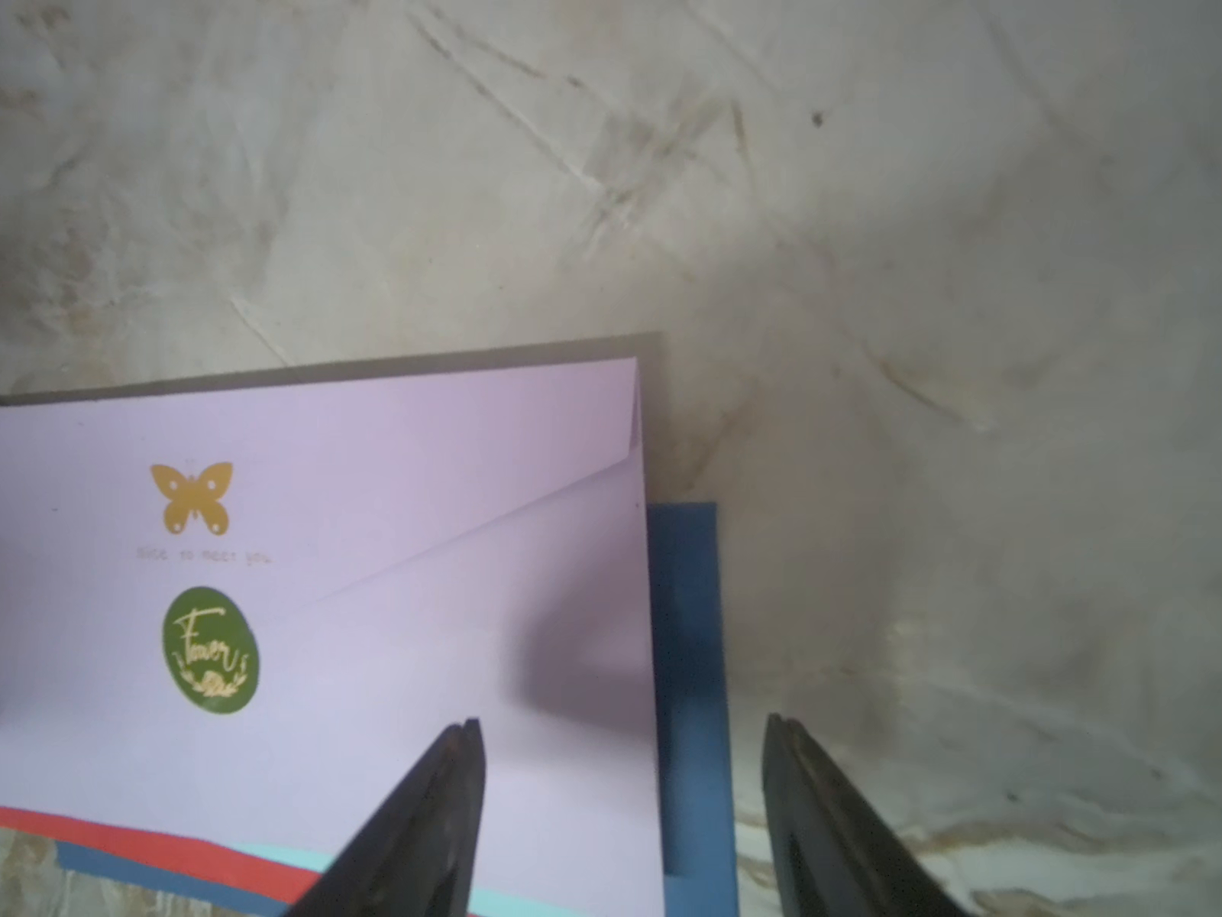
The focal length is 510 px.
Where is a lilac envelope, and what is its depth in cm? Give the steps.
Position in the image: (423, 555)
Opposite edges: (266, 388), (290, 847)
Size in the image = sqrt((290 - 266)**2 + (847 - 388)**2) = 460 px
Physical size ~ 11.2 cm
Depth = focal length * physical size / size in the image = 510 * 11.2 / 460 = 12.4 cm
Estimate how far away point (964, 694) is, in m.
0.093
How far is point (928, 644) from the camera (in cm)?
9.3
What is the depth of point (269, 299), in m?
0.115
